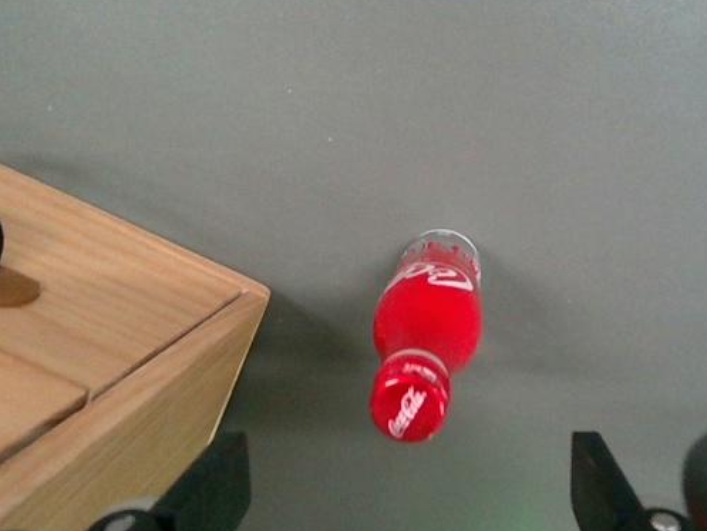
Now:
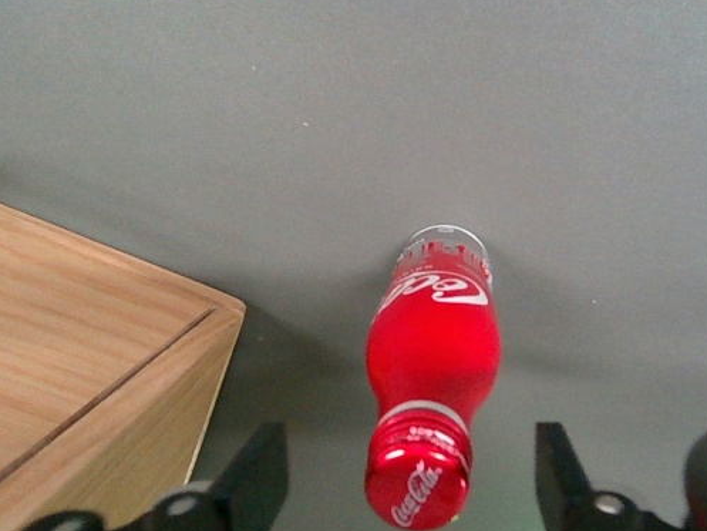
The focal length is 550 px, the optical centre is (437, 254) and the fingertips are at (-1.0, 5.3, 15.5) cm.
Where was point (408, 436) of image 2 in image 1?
[403, 369]
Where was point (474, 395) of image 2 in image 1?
[456, 355]
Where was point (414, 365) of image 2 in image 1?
[410, 327]
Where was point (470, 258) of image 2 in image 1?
[462, 256]
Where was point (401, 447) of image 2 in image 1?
[397, 377]
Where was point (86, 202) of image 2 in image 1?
[140, 197]
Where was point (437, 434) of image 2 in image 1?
[424, 370]
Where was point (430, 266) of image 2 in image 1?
[428, 259]
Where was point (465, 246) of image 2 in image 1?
[459, 247]
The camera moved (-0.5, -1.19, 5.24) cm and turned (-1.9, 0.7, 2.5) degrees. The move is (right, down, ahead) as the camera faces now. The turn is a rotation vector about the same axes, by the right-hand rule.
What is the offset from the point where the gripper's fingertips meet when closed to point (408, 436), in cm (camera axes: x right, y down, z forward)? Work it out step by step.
Match in image 1: (403, 369)
Lens distortion: small
With the camera's turn undone = (403, 369) rotated by (1.9, -0.7, -2.5) degrees = (401, 352)
Disparity in y = 352 - 436 = -84 px
Pixels from centre = 352 - 254 = 98 px
Depth = (focal length * move down - pixels from centre * move ahead) / disparity = (550 * (-1.19) - 98 * 5.24) / (-84) = (-654.5 - 513.52) / (-84) = -1168.02 / (-84) = 13.9 cm
Right of the camera = (x - centre x) * depth / focal length = (408 - 437) * 13.9 / 550 = -0.7 cm
Down from the camera = (y - centre y) * depth / focal length = (436 - 254) * 13.9 / 550 = 4.6 cm
Offset = (right, down, depth) - fingertips = (-0.7, 4.6, 13.9) - (-1.0, 5.3, 15.5) = (0.3, -0.7, -1.6) cm
Would the fingertips close on that exact spot? yes
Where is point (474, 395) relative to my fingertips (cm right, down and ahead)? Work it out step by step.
Match in image 1: (456, 355)
Lens distortion: small
With the camera's turn undone = (456, 355) rotated by (1.9, -0.7, -2.5) degrees = (453, 335)
Disparity in y = 335 - 395 = -60 px
Pixels from centre = 335 - 254 = 81 px
Depth = (focal length * move down - pixels from centre * move ahead) / disparity = (550 * (-1.19) - 81 * 5.24) / (-60) = (-654.5 - 424.44) / (-60) = -1078.94 / (-60) = 18.0 cm
Right of the camera = (x - centre x) * depth / focal length = (474 - 437) * 18.0 / 550 = 1.2 cm
Down from the camera = (y - centre y) * depth / focal length = (395 - 254) * 18.0 / 550 = 4.6 cm
Offset = (right, down, depth) - fingertips = (1.2, 4.6, 18.0) - (-1.0, 5.3, 15.5) = (2.2, -0.7, 2.5) cm
Would the fingertips close on that exact spot? no
